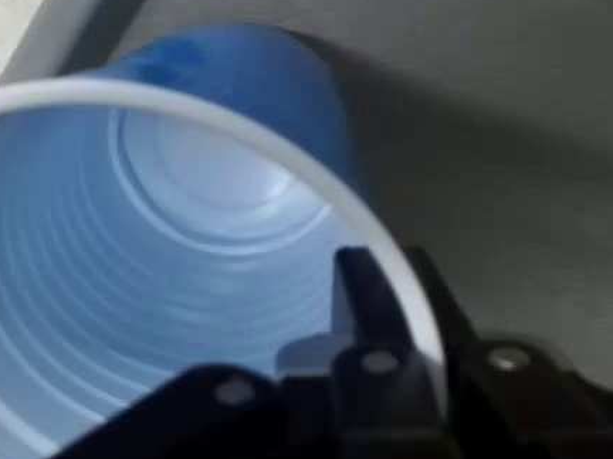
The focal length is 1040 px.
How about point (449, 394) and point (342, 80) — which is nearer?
point (449, 394)

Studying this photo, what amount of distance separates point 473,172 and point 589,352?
0.214 ft

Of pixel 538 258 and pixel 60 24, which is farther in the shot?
pixel 538 258

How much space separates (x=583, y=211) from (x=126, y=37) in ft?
0.414

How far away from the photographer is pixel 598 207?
27.8 centimetres

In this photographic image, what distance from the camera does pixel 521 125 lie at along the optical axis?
0.267 metres

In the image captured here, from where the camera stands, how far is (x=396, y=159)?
0.270 meters

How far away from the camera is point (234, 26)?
251 mm

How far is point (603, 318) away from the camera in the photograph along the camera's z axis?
0.961 feet

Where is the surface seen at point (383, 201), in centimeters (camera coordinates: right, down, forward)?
(2.0, -0.7, 27.6)

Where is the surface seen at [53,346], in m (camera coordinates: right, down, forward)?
(-0.050, 0.023, 0.200)

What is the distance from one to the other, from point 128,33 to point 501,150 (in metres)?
0.099

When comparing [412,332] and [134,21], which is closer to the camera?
[412,332]

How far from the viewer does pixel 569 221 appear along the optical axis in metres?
0.280

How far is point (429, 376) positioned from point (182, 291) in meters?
0.115

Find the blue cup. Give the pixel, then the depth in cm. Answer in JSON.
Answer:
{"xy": [117, 305], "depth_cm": 21.8}

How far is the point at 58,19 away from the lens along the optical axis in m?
0.236

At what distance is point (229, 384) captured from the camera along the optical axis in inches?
4.82
